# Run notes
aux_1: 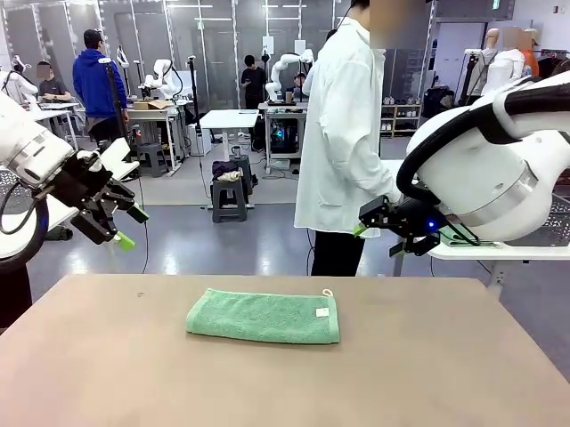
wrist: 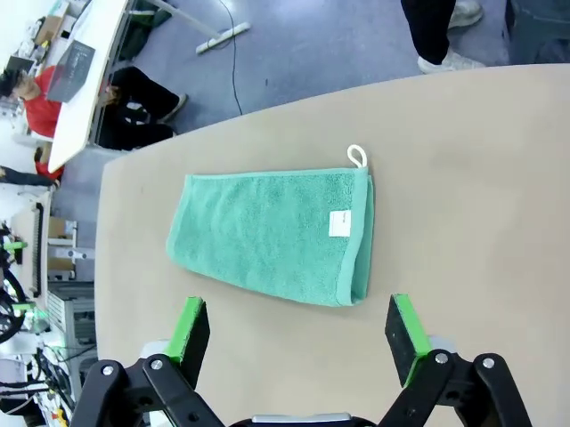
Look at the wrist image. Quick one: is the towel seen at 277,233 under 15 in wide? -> Yes.
